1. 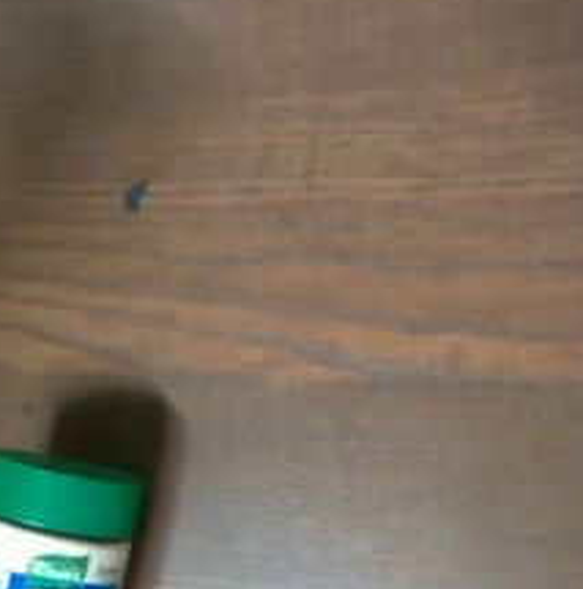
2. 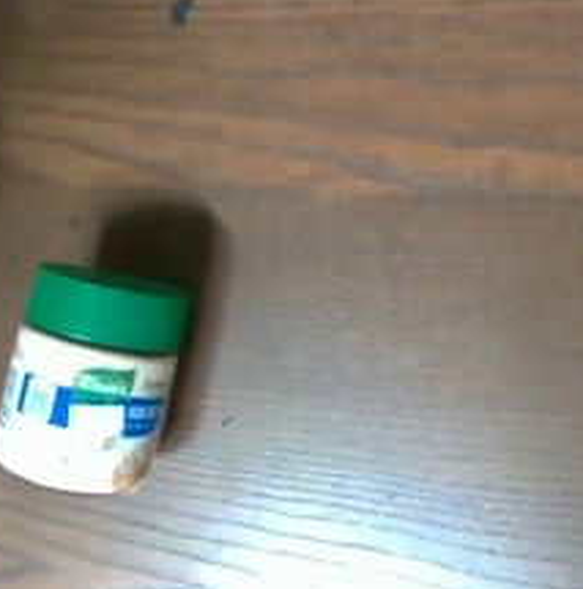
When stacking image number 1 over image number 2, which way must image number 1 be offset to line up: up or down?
Up
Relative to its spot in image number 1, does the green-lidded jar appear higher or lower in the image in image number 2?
Higher
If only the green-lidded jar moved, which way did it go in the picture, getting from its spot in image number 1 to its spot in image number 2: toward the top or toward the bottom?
Toward the top
